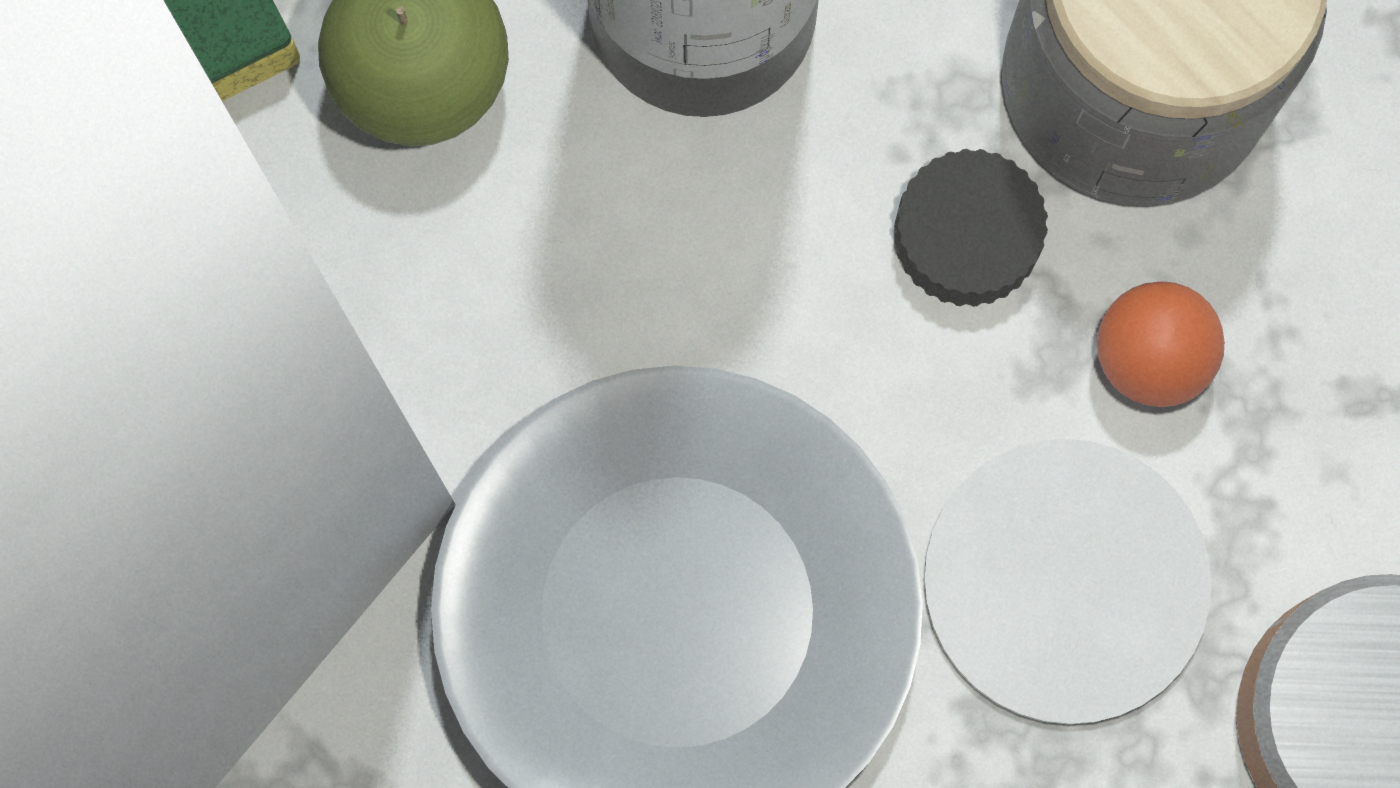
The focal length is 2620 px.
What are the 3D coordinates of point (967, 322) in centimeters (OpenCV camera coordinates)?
(8.7, -2.3, 85.3)

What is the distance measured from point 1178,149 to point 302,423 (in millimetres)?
308

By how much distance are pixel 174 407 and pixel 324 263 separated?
0.34 m

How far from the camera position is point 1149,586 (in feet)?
2.73

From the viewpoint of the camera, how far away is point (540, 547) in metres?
0.83

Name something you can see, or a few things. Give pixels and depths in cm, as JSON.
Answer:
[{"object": "cap", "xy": [970, 227], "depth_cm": 84.1}, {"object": "ball", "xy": [1160, 344], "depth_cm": 81.1}]

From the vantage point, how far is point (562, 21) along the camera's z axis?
2.868 ft

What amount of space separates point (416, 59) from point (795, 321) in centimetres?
14.9

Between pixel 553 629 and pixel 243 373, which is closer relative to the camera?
pixel 243 373

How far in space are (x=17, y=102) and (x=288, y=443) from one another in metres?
0.25

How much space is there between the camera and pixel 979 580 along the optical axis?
2.730 ft

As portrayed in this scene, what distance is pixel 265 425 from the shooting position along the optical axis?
590mm

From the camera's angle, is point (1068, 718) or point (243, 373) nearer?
point (243, 373)

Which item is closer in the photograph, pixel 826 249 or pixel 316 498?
pixel 316 498

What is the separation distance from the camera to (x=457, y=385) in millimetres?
849

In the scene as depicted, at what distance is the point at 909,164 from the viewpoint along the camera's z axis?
86.4cm

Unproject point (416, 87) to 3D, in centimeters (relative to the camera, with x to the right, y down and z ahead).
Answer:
(-8.8, -9.5, 81.7)

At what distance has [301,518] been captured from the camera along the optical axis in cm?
67.8
